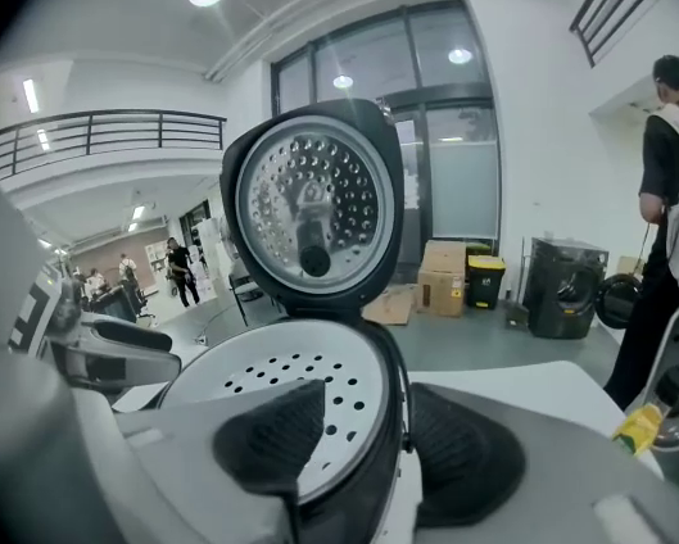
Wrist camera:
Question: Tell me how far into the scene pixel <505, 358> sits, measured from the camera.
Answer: Looks like 110 cm.

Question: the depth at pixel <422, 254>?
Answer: It's 263 cm away.

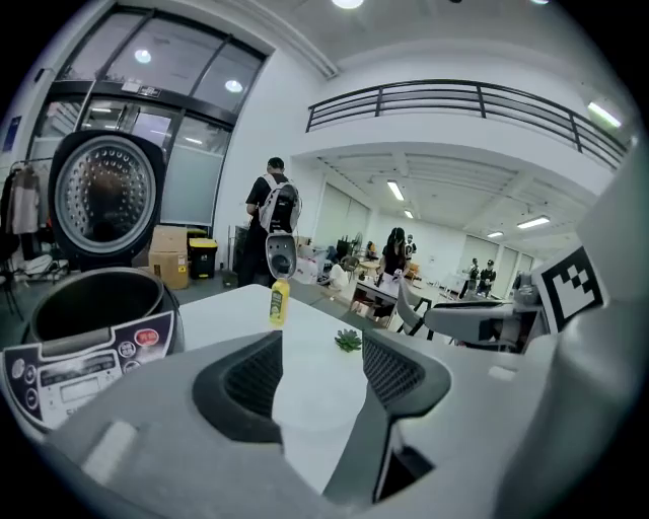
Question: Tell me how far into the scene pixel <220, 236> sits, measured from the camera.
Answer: Looks like 229 cm.

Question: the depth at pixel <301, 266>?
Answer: It's 291 cm away.

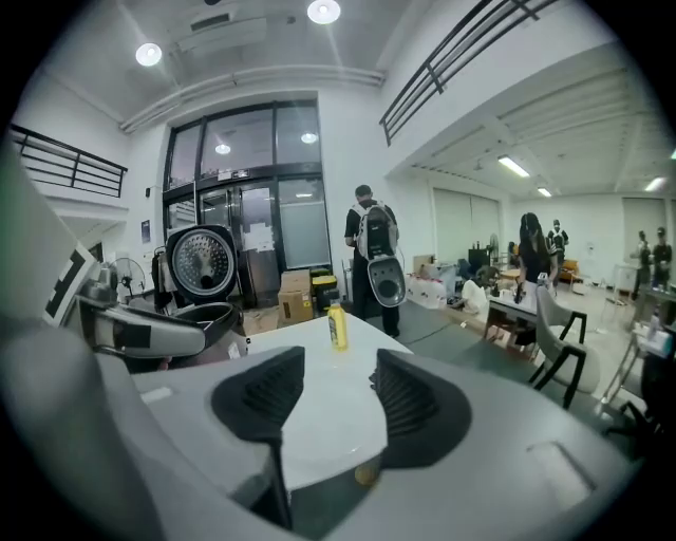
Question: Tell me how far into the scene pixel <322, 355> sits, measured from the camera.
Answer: Looks like 48 cm.

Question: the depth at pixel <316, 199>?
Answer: It's 295 cm away.

